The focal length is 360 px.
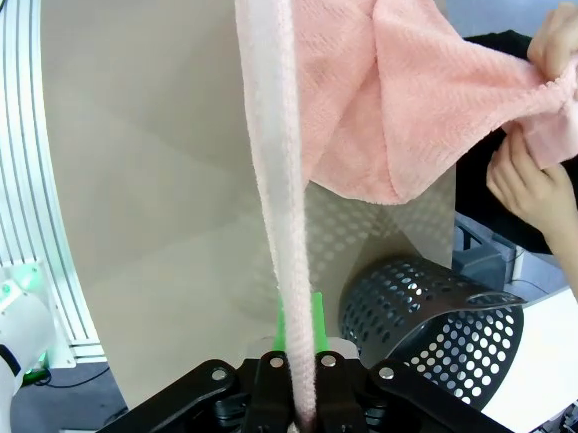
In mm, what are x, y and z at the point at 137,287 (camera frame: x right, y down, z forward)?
(-217, 101, 481)

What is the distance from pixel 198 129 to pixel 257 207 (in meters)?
0.13

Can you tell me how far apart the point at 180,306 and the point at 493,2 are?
6.153 feet

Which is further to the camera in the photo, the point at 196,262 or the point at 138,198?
the point at 196,262

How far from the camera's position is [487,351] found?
469 mm

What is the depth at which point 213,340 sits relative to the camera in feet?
1.73

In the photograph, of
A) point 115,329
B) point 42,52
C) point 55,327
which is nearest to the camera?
point 42,52

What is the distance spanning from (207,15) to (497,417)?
1.15 meters

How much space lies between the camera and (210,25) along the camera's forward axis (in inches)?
16.25

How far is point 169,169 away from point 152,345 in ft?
0.90

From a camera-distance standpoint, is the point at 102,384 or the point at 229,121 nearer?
the point at 229,121

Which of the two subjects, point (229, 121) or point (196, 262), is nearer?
point (229, 121)

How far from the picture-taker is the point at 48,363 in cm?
60.4

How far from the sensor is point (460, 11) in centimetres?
134.2

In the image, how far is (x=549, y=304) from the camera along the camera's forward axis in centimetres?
70.7

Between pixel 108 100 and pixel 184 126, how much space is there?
0.11 metres

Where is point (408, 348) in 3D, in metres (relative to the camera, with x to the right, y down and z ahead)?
(0.211, 0.232, 0.583)

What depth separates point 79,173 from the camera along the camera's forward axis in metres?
0.42

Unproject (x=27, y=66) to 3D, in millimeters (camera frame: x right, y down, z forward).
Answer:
(-459, -267, 477)

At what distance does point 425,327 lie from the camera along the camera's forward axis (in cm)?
58.9

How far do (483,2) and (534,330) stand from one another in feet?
4.91

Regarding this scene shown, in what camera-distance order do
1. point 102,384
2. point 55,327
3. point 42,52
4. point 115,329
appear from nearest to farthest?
point 42,52
point 115,329
point 55,327
point 102,384

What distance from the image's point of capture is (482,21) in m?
1.37
